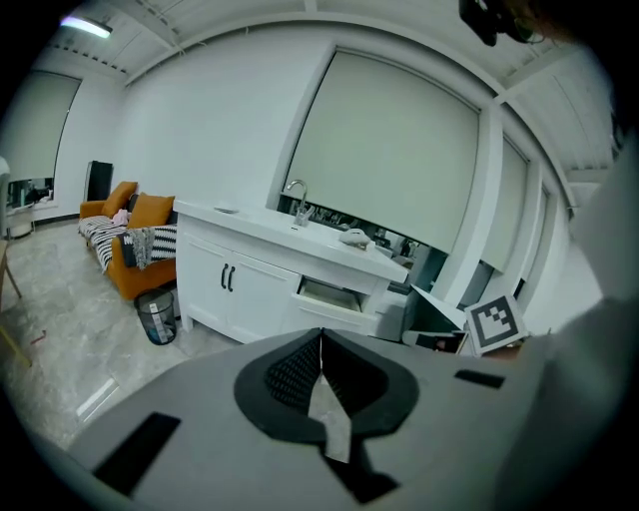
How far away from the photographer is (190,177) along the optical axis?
0.95m

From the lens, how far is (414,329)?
69.7 cm

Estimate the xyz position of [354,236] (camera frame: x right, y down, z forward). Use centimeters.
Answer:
(20.4, -11.3, 83.9)

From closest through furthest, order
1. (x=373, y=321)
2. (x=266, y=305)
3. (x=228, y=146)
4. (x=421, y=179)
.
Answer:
(x=373, y=321)
(x=266, y=305)
(x=228, y=146)
(x=421, y=179)

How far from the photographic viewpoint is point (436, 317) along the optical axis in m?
0.55

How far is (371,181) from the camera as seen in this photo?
1046mm

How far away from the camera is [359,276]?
0.56 m

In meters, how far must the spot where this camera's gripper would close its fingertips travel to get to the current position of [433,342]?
0.19

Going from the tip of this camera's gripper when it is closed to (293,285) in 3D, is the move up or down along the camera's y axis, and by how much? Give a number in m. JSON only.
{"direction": "down", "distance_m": 0.067}

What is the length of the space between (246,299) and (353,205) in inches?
38.03

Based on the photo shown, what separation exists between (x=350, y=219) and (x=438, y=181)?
83.4cm

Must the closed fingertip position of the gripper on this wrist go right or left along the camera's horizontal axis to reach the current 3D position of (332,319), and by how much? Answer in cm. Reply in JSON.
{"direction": "right", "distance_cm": 3.7}

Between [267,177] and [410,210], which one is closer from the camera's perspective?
[267,177]

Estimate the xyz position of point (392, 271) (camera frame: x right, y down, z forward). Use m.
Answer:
(0.261, 0.057, 0.502)

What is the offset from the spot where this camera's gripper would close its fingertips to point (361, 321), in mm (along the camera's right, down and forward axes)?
(133, 165, 355)

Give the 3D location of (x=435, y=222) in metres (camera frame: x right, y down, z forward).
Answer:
(0.988, -0.288, 1.076)

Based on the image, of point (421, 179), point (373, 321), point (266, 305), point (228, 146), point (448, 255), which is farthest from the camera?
point (448, 255)

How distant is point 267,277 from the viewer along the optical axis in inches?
23.23

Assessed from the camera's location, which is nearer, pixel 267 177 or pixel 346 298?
pixel 346 298

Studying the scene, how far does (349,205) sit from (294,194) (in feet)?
1.45

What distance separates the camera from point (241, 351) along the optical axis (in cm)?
7.0

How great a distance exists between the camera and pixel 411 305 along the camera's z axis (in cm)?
75.6

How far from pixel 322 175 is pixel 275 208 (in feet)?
1.49

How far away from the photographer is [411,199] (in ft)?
3.45

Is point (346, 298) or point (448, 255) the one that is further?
point (448, 255)

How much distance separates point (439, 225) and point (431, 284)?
72.2 centimetres

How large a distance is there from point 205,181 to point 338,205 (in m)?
1.08
